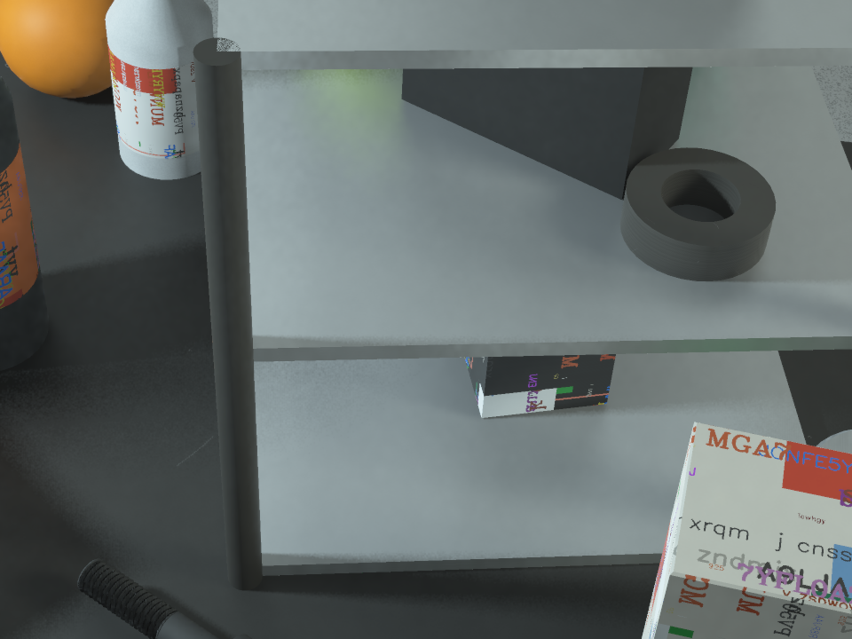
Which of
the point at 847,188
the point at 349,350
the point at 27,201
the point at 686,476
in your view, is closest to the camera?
the point at 686,476

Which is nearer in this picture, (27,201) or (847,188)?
(847,188)

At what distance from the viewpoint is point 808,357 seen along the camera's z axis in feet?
2.72

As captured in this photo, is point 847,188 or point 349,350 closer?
point 349,350

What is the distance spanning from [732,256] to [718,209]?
41 mm

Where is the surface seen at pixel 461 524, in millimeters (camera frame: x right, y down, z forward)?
(16, 91, 736)

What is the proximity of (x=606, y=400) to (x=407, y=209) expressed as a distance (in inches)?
6.55

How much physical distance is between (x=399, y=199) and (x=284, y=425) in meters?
0.14

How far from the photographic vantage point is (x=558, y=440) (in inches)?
30.43

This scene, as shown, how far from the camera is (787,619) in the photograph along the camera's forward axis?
1.543 feet

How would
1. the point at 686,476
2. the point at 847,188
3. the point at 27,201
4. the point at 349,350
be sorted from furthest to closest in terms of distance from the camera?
1. the point at 27,201
2. the point at 847,188
3. the point at 349,350
4. the point at 686,476

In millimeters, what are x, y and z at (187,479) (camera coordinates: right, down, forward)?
(-109, 73, 756)

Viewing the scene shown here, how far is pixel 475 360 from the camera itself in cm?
78.1

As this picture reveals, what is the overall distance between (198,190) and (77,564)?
251 millimetres

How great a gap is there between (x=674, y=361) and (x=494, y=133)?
172 millimetres

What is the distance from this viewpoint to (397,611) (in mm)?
710

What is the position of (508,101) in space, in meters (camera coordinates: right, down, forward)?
(0.035, -0.091, 0.691)

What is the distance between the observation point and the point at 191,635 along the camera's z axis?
0.67 m

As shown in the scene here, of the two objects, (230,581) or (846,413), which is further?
(846,413)

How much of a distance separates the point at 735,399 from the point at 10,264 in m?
0.35

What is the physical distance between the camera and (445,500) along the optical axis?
0.74 meters

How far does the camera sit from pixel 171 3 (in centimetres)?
83.7

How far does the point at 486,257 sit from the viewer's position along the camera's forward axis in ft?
2.17
